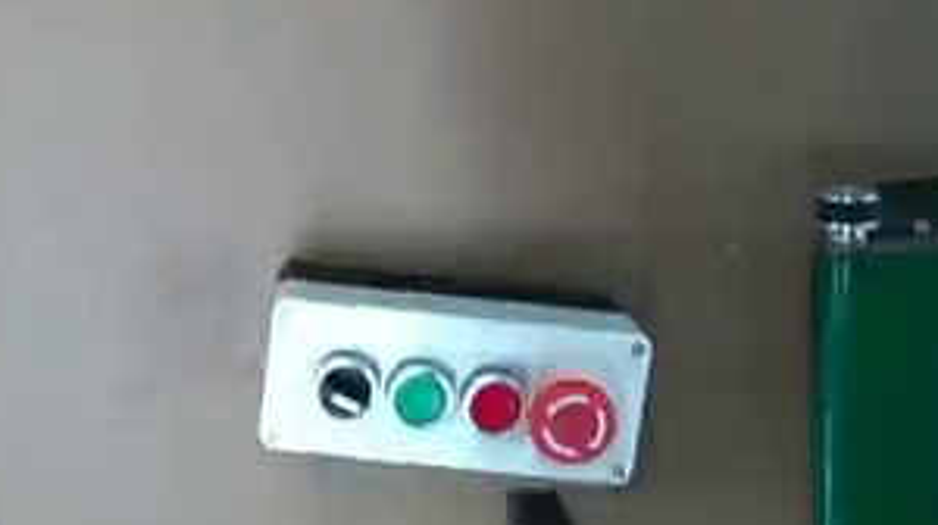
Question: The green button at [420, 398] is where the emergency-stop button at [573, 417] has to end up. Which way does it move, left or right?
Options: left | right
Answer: left

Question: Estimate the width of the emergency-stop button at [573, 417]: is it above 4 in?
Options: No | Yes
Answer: No

